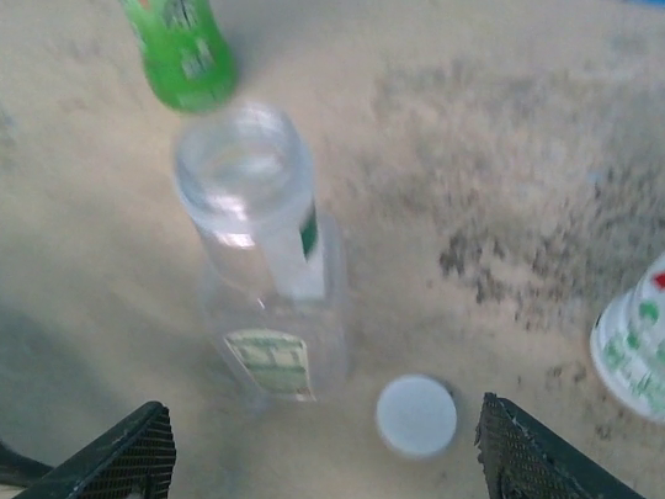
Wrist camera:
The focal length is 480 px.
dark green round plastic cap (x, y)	Not in view.
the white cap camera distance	0.239 m.
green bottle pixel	column 170, row 28
